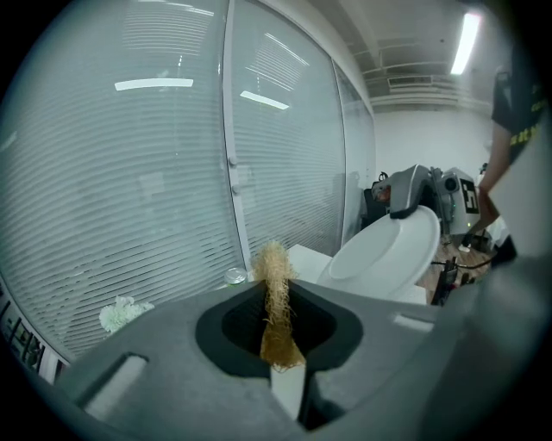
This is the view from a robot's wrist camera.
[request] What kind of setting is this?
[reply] It is an indoor room with glass partitions and blinds.
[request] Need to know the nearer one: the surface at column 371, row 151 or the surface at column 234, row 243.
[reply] the surface at column 234, row 243
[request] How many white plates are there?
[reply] There is one white plate.
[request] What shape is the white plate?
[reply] Round
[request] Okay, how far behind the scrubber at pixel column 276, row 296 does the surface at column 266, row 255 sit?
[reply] 0.02 m
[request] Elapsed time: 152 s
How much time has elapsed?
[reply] 152 seconds
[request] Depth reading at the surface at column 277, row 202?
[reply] 0.61 m
